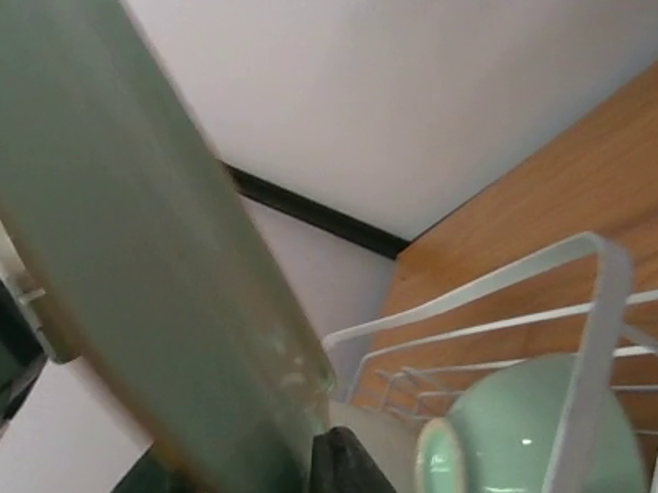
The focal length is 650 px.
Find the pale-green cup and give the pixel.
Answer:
(535, 465)

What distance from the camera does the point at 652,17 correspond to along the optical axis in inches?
18.17

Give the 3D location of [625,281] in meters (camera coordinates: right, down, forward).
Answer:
(0.090, 0.010, 0.208)

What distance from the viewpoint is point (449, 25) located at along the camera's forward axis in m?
0.528

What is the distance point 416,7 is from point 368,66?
0.322 feet

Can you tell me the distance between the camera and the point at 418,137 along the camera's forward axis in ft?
2.296

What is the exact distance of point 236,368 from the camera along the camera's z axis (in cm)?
9.7

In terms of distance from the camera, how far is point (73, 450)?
32.64 inches

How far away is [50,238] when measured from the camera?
2.95 inches

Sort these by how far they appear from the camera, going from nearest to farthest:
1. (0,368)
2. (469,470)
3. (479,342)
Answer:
(469,470) → (0,368) → (479,342)

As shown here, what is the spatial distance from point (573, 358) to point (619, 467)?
0.195 feet

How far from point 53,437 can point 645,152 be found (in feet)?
2.483

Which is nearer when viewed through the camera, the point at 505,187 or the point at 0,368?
the point at 0,368

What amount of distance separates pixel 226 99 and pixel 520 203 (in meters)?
0.358

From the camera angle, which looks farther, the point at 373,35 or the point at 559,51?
the point at 373,35

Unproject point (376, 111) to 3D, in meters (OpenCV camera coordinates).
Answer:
(0.049, -0.141, 0.678)

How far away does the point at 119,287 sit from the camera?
8.2 cm

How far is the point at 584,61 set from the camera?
0.520 m
